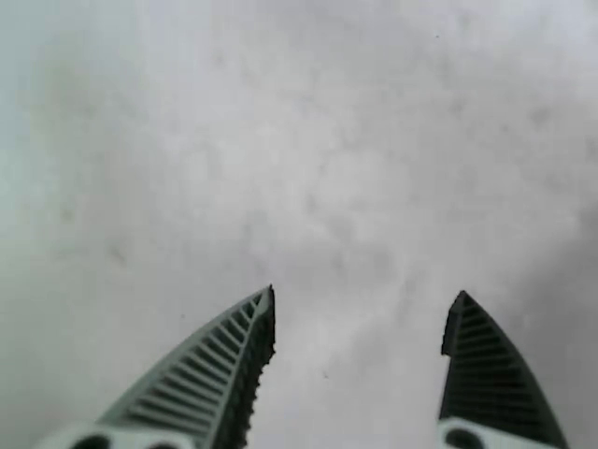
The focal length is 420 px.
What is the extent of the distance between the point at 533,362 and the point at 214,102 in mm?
128

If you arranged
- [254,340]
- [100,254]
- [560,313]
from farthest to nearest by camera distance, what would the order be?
[100,254]
[560,313]
[254,340]

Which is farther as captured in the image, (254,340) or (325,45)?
(325,45)

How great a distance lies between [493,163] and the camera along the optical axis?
0.423 ft

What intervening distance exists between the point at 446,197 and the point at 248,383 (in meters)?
0.080

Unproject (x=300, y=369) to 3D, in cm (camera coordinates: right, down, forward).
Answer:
(0.4, 4.9, 13.9)

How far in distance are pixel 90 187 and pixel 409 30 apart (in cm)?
11.7

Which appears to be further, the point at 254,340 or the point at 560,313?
the point at 560,313

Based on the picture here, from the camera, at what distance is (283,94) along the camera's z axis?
137 millimetres

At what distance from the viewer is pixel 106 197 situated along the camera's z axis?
14.7 cm

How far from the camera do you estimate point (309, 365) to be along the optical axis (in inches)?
5.44

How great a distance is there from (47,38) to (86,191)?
5.5 cm

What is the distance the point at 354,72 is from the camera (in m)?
0.134

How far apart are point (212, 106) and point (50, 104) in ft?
0.191

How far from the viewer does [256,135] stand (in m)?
0.139

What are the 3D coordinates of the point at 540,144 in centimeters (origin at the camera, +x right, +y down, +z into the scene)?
(7.5, -2.2, 12.7)

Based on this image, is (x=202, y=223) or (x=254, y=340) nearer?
(x=254, y=340)

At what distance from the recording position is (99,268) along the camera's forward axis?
148mm

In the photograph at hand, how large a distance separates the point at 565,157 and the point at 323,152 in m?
0.071

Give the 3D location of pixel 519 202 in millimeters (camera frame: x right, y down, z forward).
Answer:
(69, -5, 128)

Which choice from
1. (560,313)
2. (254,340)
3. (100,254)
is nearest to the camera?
(254,340)

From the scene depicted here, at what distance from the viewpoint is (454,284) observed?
0.431ft

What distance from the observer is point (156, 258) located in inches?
5.71
